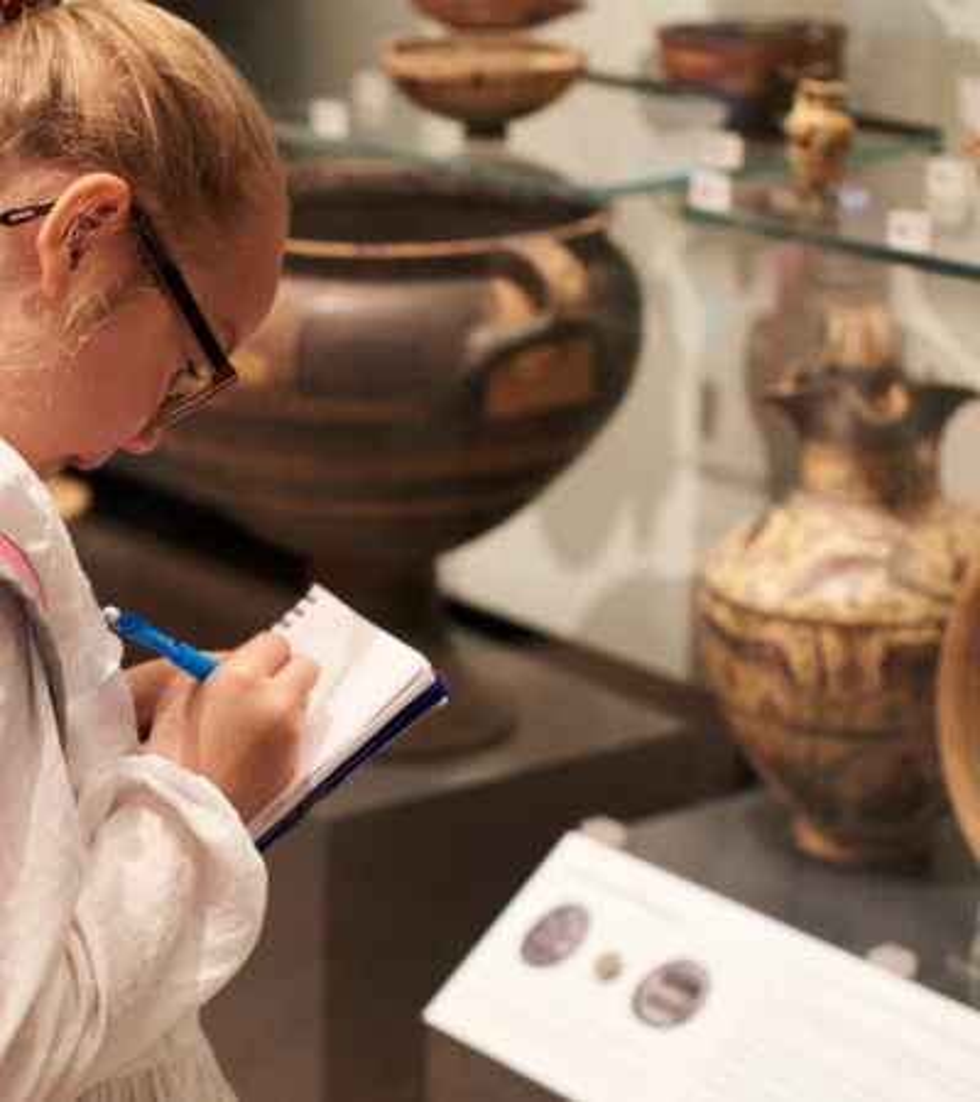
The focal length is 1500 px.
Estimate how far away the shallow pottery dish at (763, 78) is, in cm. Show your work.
Edges: (658, 57), (842, 57)
True span ≈ 19.9 cm
Span in pixels = 842 - 658 = 184 px
Distance = focal length × true span / span in pixels = 1500 × 19.9 / 184 = 162.2 cm
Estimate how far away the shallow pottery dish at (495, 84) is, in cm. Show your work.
Edges: (381, 54), (581, 73)
True span ≈ 23.0 cm
Span in pixels = √((581 - 381)² + (73 - 54)²) = 201 px
Distance = focal length × true span / span in pixels = 1500 × 23.0 / 201 = 171.6 cm
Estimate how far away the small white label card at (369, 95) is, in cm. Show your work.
Edges: (370, 68), (370, 130)
True span ≈ 8.3 cm
Span in pixels = 130 - 68 = 62 px
Distance = focal length × true span / span in pixels = 1500 × 8.3 / 62 = 200.8 cm
